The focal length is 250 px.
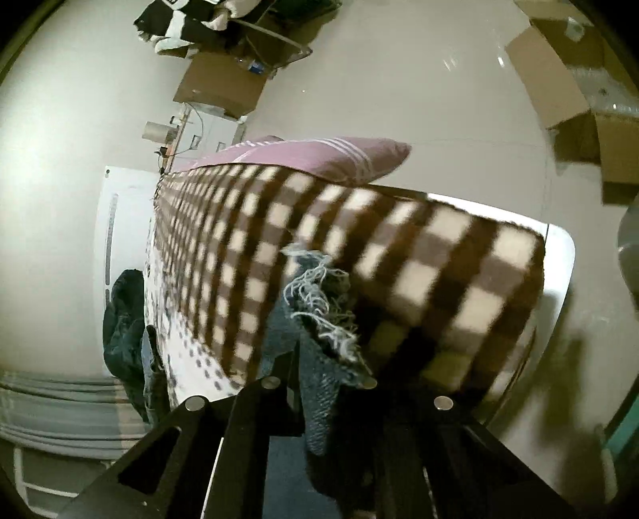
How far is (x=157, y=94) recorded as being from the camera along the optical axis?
1094 mm

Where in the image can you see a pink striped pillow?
(303, 156)

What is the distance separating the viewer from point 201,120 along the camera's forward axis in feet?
3.805

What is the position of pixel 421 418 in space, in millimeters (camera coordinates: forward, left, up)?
(61, -31, -46)

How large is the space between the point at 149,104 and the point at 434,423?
2.007 meters

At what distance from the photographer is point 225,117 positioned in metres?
1.280

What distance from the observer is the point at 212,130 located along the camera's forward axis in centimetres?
123.3

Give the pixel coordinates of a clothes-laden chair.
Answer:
[199,24]

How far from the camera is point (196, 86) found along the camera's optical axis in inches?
39.48

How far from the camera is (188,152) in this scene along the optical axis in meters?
1.171

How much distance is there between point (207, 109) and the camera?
1236 mm

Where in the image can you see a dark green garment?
[119, 319]

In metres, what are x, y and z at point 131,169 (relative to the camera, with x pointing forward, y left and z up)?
(1.188, 1.290, 0.690)

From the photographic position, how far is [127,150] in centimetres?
111.2

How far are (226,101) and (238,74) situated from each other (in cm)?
21.2
